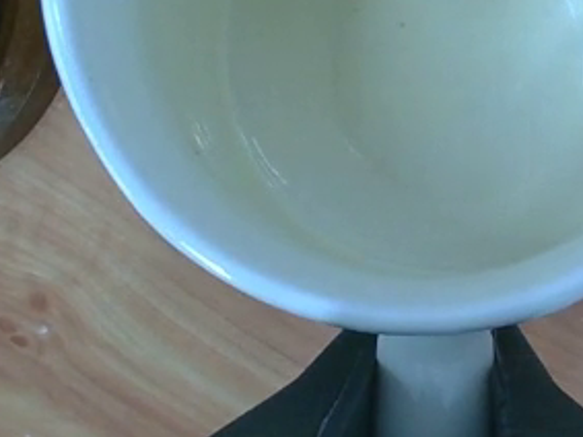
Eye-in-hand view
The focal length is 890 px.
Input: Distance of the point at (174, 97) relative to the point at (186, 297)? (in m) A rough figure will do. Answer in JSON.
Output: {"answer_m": 0.11}
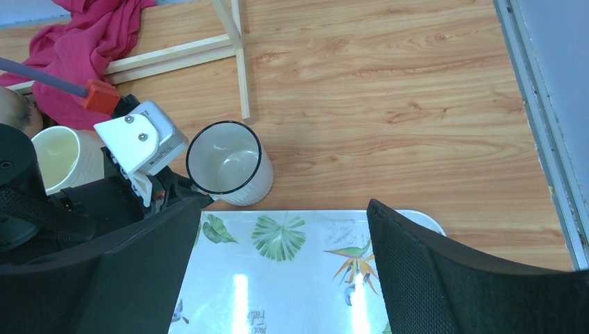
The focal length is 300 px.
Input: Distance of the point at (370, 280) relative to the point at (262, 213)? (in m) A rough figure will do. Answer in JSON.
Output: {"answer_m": 0.16}
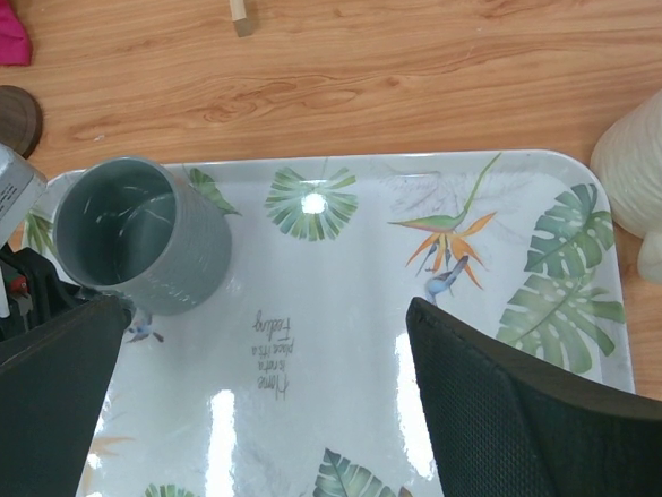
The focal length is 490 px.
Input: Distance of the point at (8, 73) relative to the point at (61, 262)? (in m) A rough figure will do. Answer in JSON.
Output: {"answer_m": 0.27}
